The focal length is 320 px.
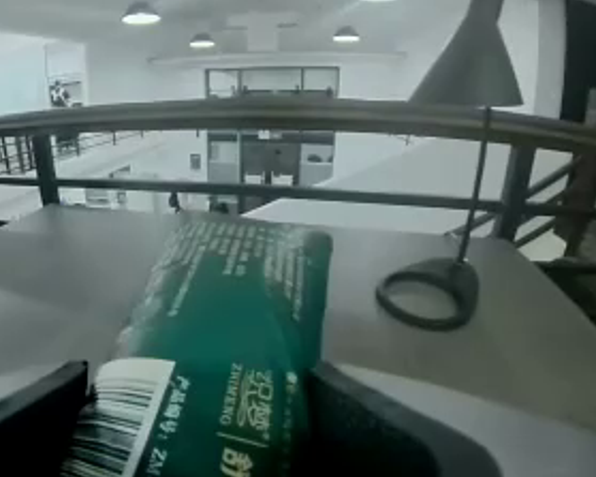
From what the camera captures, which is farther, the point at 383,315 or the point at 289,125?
the point at 289,125

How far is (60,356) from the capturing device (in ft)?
1.027

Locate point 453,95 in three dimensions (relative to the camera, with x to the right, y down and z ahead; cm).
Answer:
(18.7, -15.9, 35.9)

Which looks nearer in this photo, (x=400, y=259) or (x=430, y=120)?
(x=400, y=259)

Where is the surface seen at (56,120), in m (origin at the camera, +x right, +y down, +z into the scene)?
(-0.705, -0.356, 0.746)

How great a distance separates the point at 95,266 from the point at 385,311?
19.54 inches

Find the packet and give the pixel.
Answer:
[229,315]

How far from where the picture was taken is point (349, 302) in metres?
0.503

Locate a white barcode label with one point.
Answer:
[116,443]

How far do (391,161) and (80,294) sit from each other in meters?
2.220

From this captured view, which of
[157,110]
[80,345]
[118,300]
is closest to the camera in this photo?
[80,345]

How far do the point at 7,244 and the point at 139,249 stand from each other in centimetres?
32.3

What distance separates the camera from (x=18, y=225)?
61.0 cm

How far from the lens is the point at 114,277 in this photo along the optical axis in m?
0.488

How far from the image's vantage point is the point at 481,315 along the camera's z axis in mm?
494

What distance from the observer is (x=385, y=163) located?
230.8cm

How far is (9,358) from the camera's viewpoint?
0.933ft

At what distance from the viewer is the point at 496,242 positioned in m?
0.749

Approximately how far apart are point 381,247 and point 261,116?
16.53 inches
